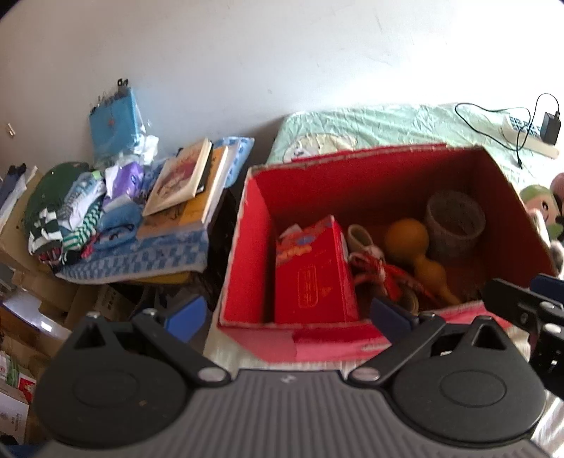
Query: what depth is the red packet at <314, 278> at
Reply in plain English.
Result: Along the camera's viewing axis, the red packet at <314, 278> is 26.4 centimetres out.
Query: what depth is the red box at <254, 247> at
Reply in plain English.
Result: Along the camera's viewing axis, the red box at <254, 247> is 27.8 centimetres out.
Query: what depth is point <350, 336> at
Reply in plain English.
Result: Along the camera's viewing axis, point <350, 336> is 17.4 centimetres out.
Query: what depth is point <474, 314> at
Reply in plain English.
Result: Along the camera's viewing axis, point <474, 314> is 15.0 centimetres out.
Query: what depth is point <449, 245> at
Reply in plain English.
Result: Along the camera's viewing axis, point <449, 245> is 26.5 centimetres out.
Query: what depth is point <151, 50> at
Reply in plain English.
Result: Along the camera's viewing axis, point <151, 50> is 50.4 centimetres out.
